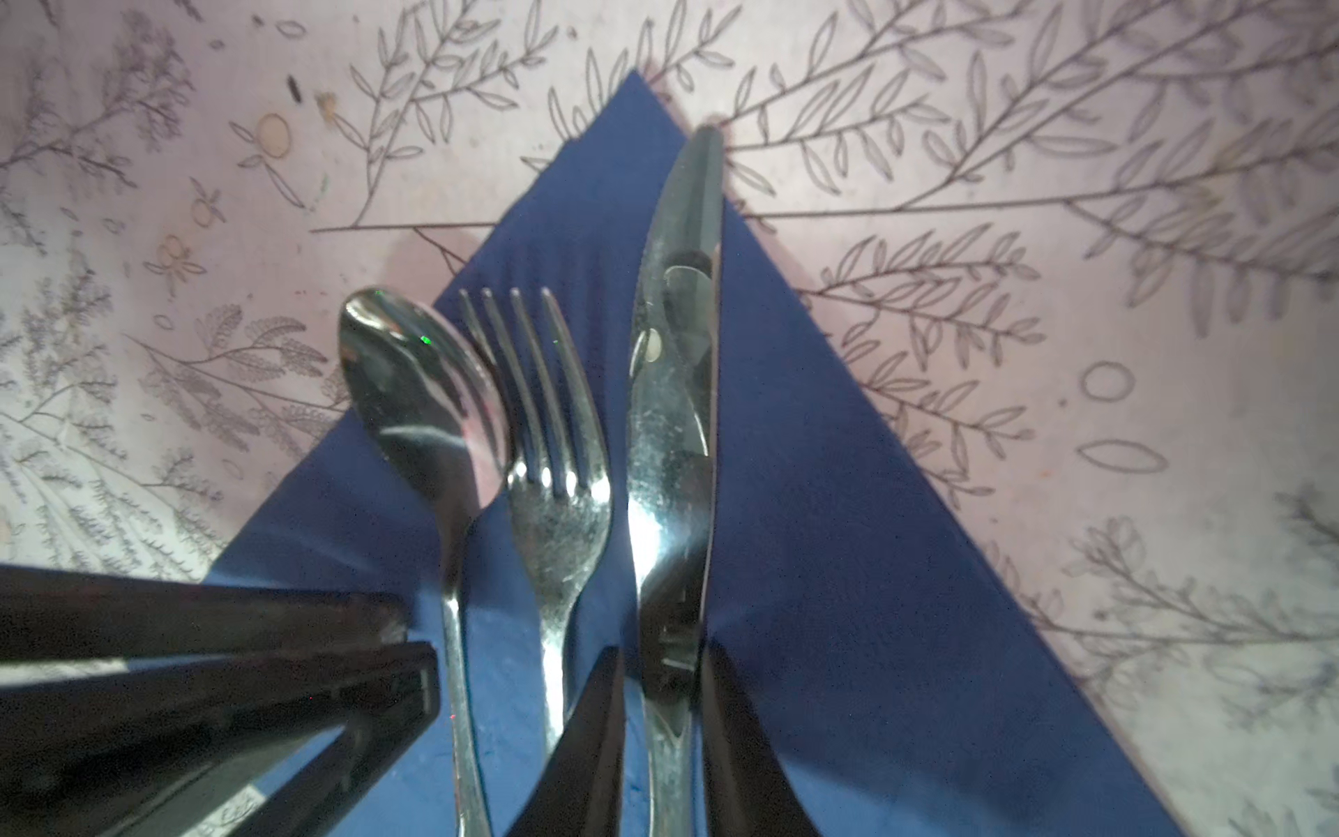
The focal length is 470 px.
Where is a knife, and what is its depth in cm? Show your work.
Pixel: (676, 309)
Endpoints: (627, 480), (715, 483)
Size in pixels = sqrt((715 - 627)^2 + (483 - 480)^2) = 88 px
Actual size ≈ 1.6 cm
Depth = focal length * actual size / size in pixels = 470 * 1.6 / 88 = 8.5 cm
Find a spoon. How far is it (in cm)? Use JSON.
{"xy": [425, 396], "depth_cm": 8.6}
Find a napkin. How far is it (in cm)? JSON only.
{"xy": [932, 725], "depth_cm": 8.5}
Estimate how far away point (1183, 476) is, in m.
0.070
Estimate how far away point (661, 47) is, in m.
0.075
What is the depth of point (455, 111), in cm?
8.6
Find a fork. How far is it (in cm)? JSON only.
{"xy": [560, 503], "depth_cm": 9.2}
